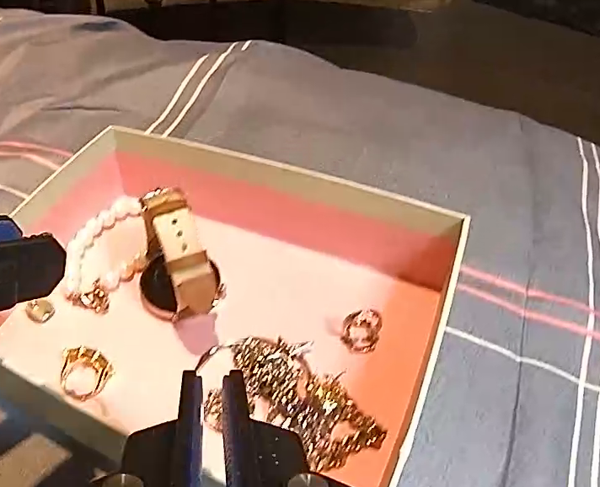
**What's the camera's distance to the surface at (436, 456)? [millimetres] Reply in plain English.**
The surface at (436, 456) has a depth from the camera of 202 mm.

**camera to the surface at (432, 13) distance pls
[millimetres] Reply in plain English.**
The depth of the surface at (432, 13) is 1923 mm.

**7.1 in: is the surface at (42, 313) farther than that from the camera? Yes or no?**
yes

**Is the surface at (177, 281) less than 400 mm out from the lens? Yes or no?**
yes

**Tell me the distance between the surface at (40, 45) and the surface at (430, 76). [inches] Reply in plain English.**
Straight-line distance, the surface at (40, 45) to the surface at (430, 76): 52 in.

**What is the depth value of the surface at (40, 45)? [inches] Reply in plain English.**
In this image, the depth of the surface at (40, 45) is roughly 18 in.

